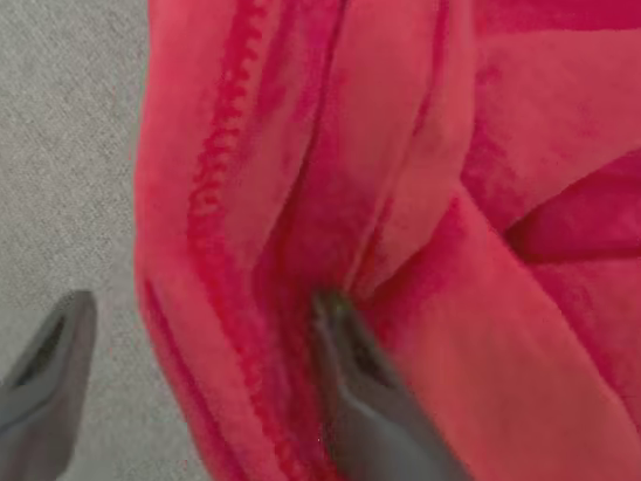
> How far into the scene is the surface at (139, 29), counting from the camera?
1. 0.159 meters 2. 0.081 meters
1. 0.159 meters
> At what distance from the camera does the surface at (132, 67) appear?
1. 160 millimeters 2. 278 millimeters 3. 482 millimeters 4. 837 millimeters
1. 160 millimeters
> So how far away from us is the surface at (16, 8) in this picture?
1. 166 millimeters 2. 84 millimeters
1. 166 millimeters
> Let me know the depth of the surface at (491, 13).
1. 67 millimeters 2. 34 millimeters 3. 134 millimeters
3. 134 millimeters
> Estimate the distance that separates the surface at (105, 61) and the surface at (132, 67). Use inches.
0.4 inches
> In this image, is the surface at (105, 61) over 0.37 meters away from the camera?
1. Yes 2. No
2. No
